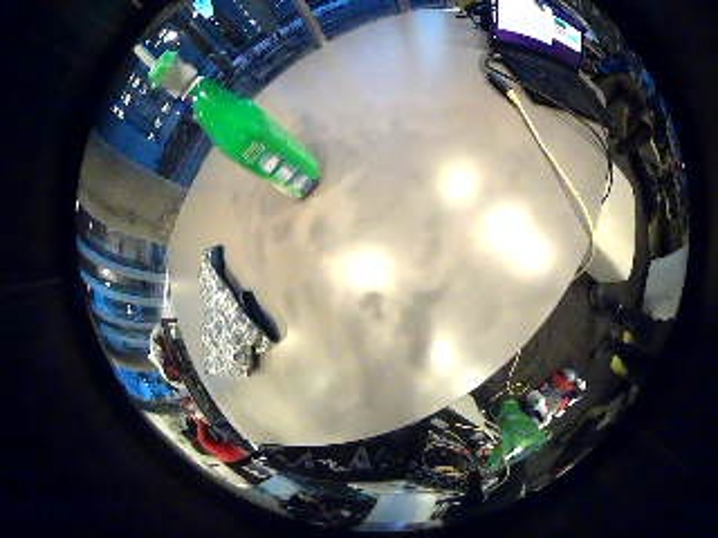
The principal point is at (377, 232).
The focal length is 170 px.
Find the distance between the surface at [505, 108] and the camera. 21.0 centimeters
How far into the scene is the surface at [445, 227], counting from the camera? 19.0 centimeters
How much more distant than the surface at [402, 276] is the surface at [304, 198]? 5.8 centimeters
